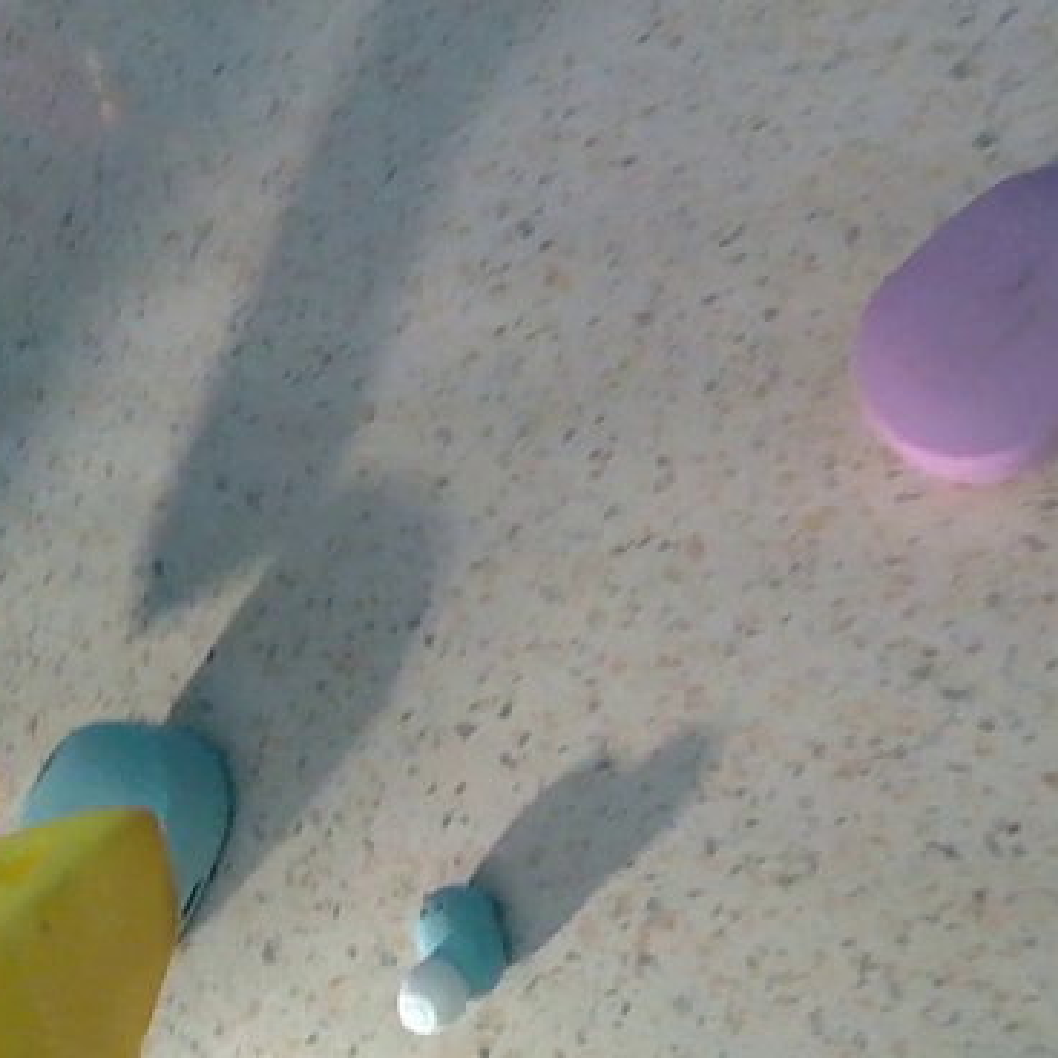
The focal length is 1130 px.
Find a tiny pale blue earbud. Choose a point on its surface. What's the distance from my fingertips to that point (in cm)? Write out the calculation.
Where the fingertips would meet: at (624, 866), depth ~ 9.3 cm
Tiny pale blue earbud: at (461, 938), depth ~ 21.0 cm
Forward = object depth - fingertip depth = 21.0 - 9.3 = 11.7 cm
Right of the fingertips ~ -2.9 cm
Down from the fingertips ~ 5.7 cm
Total distance = sqrt(forward**2 + right**2 + down**2) = sqrt(11.7**2 + (-2.9)**2 + 5.7**2) = 13.3 cm
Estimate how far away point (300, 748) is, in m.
0.249
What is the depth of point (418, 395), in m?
0.262
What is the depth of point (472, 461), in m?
0.252
